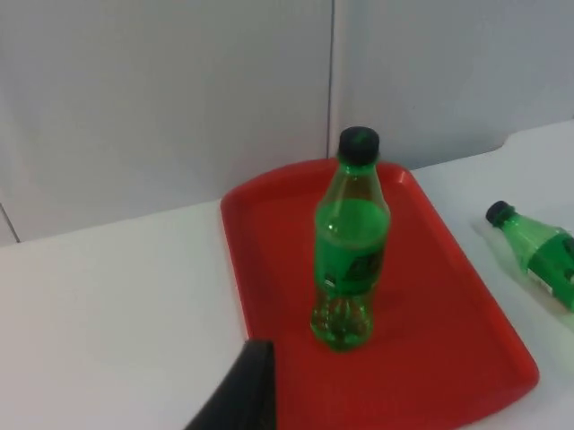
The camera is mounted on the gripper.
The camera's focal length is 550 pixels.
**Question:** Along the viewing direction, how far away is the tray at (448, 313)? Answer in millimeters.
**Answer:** 574mm.

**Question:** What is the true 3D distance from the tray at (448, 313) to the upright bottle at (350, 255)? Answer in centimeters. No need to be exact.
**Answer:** 19cm.

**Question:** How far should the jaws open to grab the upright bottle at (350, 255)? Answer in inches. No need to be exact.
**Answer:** 2in.

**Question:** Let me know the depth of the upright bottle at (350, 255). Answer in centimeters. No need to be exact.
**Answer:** 44cm.

